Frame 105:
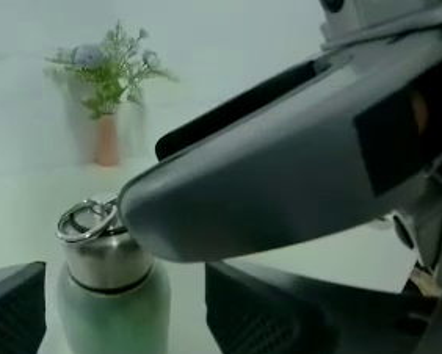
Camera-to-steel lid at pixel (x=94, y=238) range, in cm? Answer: 9.2
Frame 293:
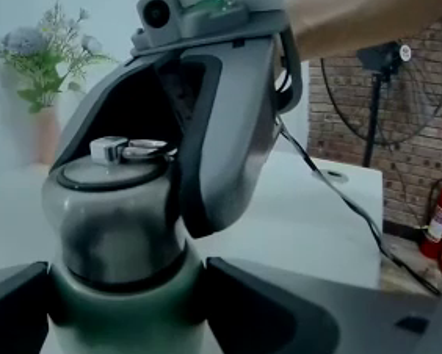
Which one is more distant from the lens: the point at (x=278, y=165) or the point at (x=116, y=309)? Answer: point at (x=278, y=165)
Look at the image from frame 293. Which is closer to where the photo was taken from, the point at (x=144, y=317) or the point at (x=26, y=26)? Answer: point at (x=144, y=317)
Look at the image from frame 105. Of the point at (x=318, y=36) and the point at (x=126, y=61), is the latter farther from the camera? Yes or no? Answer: No.
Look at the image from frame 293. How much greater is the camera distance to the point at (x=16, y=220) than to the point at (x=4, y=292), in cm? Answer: 18.3
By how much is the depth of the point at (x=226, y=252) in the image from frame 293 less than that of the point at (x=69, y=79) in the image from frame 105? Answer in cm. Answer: 17.4
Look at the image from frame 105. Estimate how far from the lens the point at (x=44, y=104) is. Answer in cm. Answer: 41.4
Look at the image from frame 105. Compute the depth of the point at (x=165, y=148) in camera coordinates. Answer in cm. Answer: 12.5
